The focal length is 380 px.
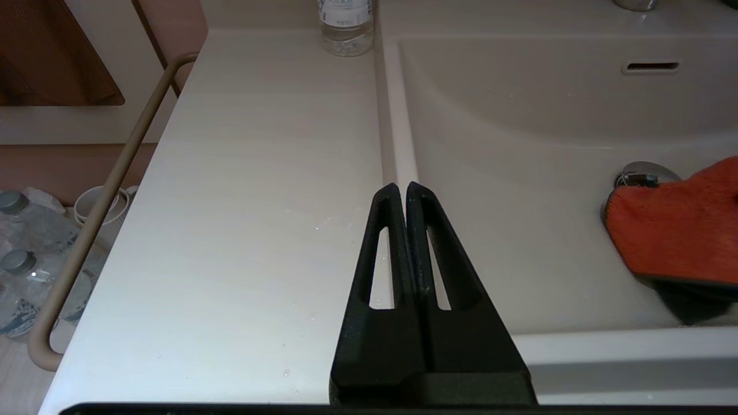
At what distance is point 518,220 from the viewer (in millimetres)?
372

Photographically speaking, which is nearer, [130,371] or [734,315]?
[130,371]

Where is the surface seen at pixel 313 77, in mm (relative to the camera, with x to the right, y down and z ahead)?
(-64, -161, 437)

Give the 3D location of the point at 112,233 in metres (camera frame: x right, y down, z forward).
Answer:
(-0.221, 0.016, 0.320)

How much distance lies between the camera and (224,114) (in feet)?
1.288

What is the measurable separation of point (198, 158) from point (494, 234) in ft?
0.956

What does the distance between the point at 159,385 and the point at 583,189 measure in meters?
0.427

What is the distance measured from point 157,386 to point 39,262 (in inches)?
20.59

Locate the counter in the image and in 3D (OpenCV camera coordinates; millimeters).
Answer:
(259, 201), at (-94, -11, 321)

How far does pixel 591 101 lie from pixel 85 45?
2.317 ft

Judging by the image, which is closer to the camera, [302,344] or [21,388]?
[302,344]

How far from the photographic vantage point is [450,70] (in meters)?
0.405

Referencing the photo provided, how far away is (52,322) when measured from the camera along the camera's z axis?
11.23 inches

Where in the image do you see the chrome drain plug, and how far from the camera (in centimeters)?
[643, 173], 41.5 centimeters

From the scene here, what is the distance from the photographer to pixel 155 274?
27.7 centimetres

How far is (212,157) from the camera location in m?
0.353

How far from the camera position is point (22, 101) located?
65.7cm

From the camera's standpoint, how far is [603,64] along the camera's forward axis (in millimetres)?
404

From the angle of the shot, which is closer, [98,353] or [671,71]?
[98,353]
